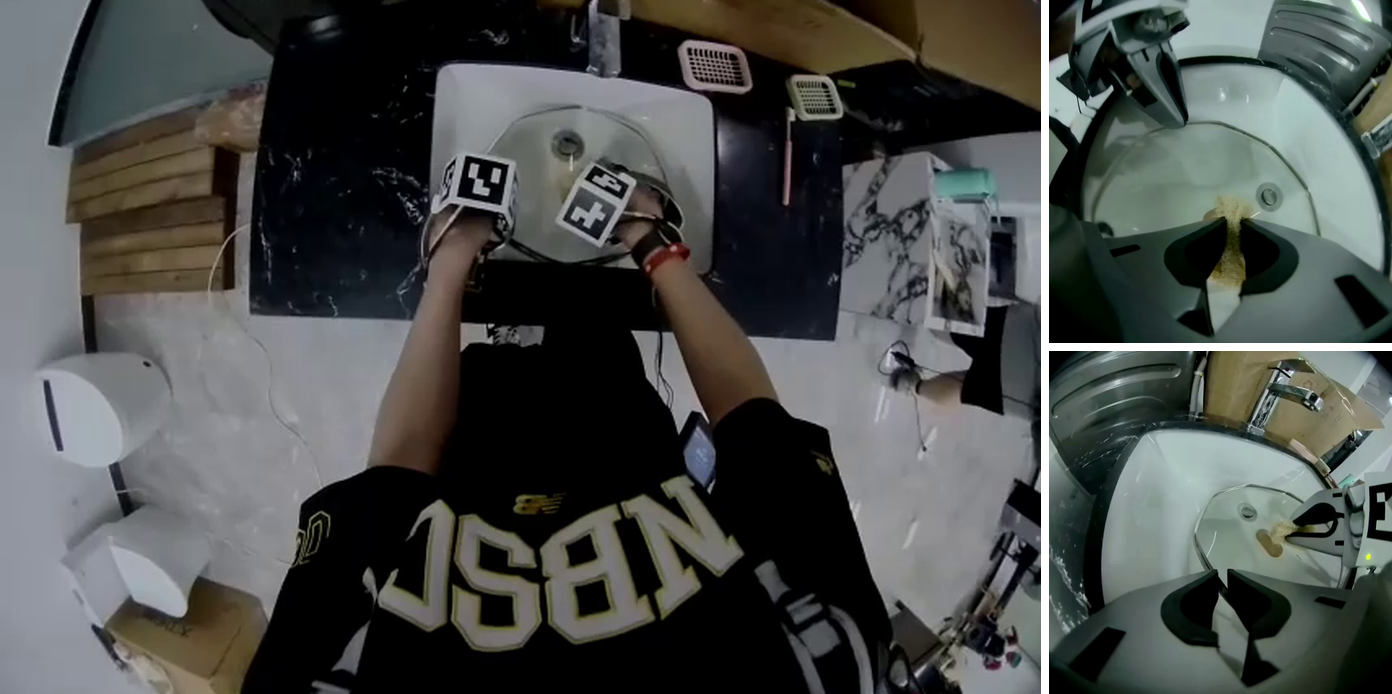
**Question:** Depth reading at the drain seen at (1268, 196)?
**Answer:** About 18.6 cm

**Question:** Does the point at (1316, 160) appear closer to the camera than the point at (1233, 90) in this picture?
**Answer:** Yes

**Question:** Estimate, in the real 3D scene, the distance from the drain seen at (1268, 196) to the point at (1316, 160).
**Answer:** About 11.3 cm

